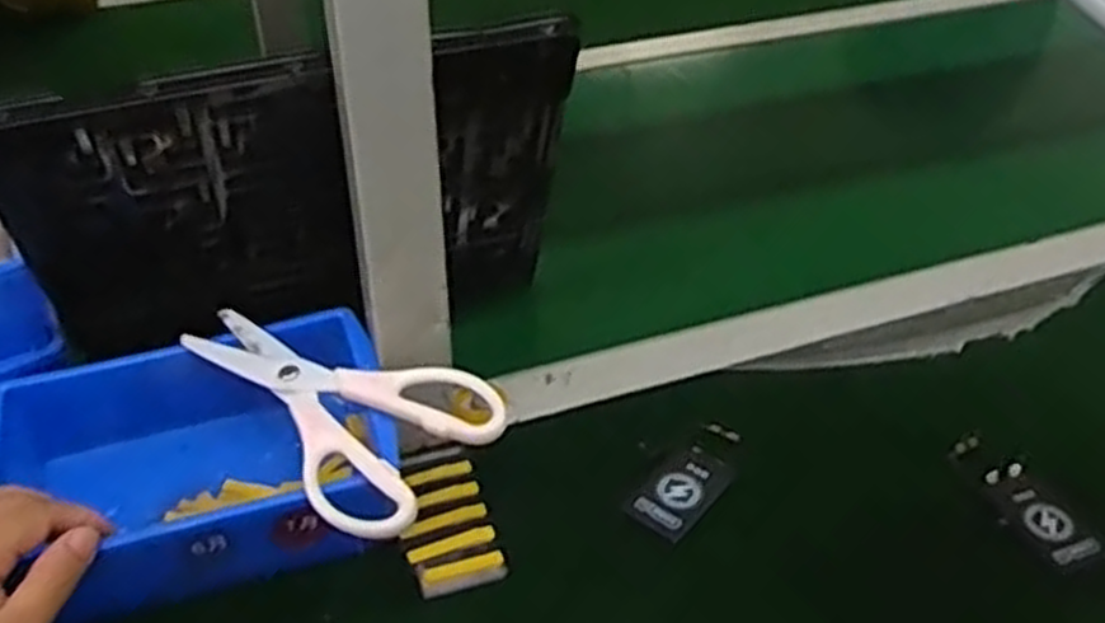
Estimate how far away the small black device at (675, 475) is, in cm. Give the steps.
Edge pixels: (730, 428), (650, 529)
Actual span ≈ 7.3 cm
Span in the image = √((730 − 650)² + (529 − 428)²) = 129 px
Focal length ≈ 980 px
Depth = focal length × actual span ÷ span in the image = 980 × 7.3 ÷ 129 = 55.5 cm
